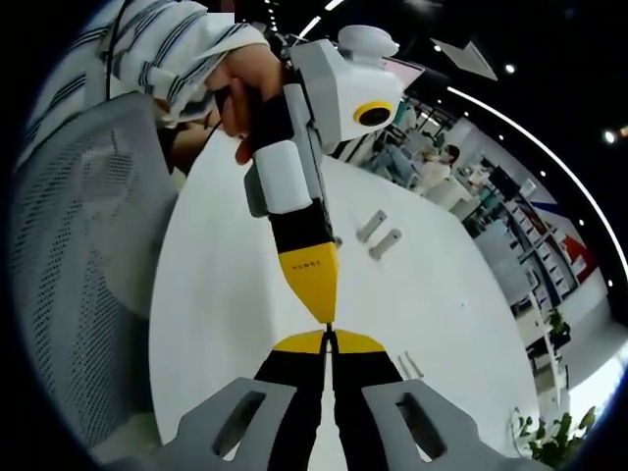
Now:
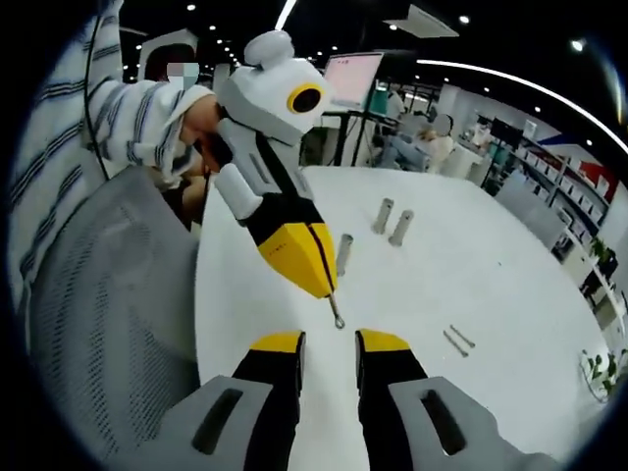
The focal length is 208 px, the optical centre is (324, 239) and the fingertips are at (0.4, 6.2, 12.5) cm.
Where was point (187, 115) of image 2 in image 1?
[232, 55]
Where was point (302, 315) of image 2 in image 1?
[273, 308]
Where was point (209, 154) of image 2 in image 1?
[237, 111]
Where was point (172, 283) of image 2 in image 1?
[139, 228]
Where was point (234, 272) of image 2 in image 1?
[208, 239]
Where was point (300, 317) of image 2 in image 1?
[275, 310]
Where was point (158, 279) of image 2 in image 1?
[126, 222]
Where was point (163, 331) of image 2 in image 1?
[118, 279]
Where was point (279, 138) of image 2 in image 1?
[320, 133]
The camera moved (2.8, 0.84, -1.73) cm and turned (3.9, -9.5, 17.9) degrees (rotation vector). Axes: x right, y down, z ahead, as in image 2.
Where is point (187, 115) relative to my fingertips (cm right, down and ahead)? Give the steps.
Same point in image 1: (232, 55)
Lens distortion: too large to triangulate
Depth ~ 13.1 cm
Right of the camera ~ -12.2 cm
Down from the camera ~ -11.2 cm
Offset = (right, down, depth) - fingertips = (-12.2, -11.2, 13.1) - (0.4, 6.2, 12.5) = (-12.6, -17.4, 0.6) cm
Between the fingers? no
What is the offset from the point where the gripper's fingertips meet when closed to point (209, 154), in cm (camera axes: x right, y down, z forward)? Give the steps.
Same point in image 1: (237, 111)
Lens distortion: too large to triangulate
Depth ~ 15.1 cm
Right of the camera ~ -10.0 cm
Down from the camera ~ -7.5 cm
Offset = (right, down, depth) - fingertips = (-10.0, -7.5, 15.1) - (0.4, 6.2, 12.5) = (-10.4, -13.7, 2.6) cm
Between the fingers? no
